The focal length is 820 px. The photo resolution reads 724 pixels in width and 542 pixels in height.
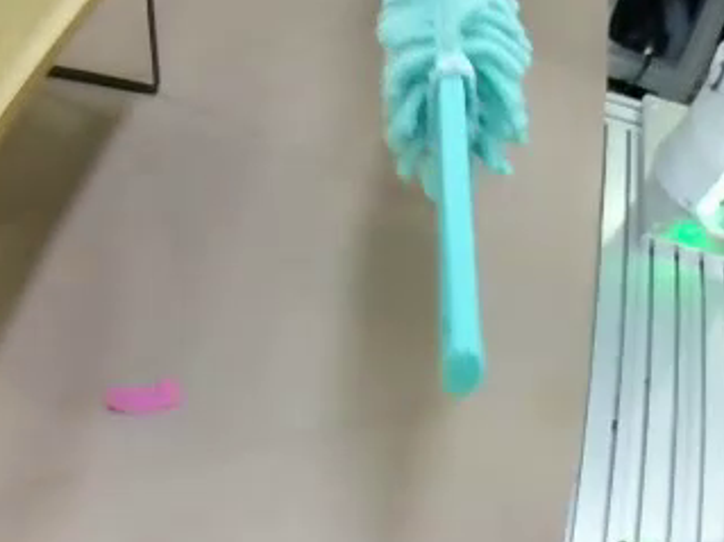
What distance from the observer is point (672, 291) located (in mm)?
832

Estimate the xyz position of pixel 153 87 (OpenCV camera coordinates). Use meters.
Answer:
(-0.182, -0.164, 0.700)

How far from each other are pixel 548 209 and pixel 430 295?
0.14 metres

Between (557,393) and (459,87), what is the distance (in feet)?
1.00

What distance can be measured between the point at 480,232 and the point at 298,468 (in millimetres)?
246

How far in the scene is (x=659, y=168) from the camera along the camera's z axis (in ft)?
2.98

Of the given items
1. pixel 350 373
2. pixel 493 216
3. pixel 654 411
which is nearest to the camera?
pixel 350 373

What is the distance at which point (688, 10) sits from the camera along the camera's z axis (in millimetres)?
2131

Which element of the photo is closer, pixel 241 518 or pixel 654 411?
pixel 241 518

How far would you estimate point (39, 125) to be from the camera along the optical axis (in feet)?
2.18

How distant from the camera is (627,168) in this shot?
0.94 metres

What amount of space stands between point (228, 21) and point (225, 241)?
27.5 cm

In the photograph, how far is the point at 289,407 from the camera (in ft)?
1.76

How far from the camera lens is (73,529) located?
1.535 feet

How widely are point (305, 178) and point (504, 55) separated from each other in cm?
33.7

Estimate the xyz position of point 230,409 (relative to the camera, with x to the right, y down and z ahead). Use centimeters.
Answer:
(-8.6, 9.0, 53.1)

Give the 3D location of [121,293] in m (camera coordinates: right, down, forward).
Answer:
(-0.172, 0.015, 0.575)

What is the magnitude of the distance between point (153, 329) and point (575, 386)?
0.30 metres

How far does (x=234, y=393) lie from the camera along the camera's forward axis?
0.54m

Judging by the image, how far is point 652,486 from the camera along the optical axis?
2.271 ft

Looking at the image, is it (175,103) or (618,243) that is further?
(618,243)

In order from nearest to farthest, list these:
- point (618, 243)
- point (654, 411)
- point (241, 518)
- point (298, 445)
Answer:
1. point (241, 518)
2. point (298, 445)
3. point (654, 411)
4. point (618, 243)

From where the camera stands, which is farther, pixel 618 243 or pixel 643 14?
pixel 643 14
